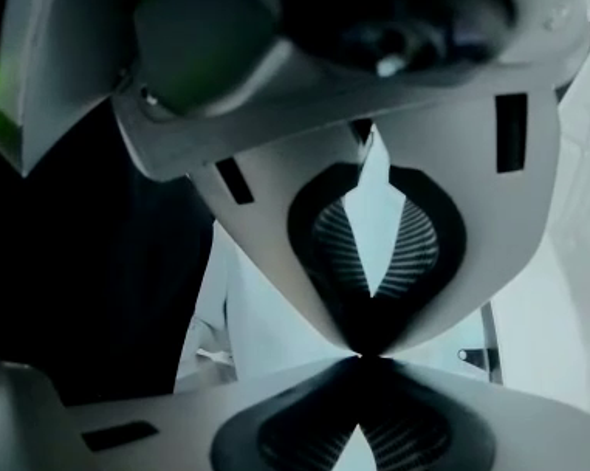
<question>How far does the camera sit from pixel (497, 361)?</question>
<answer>It's about 190 mm away.</answer>
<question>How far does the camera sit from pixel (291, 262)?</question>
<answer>It's about 95 mm away.</answer>
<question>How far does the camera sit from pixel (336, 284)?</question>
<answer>It's about 99 mm away.</answer>
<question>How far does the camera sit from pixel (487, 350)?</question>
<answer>It's about 208 mm away.</answer>
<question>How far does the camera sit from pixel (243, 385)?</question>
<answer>It's about 63 mm away.</answer>
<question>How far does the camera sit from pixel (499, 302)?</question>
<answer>It's about 221 mm away.</answer>
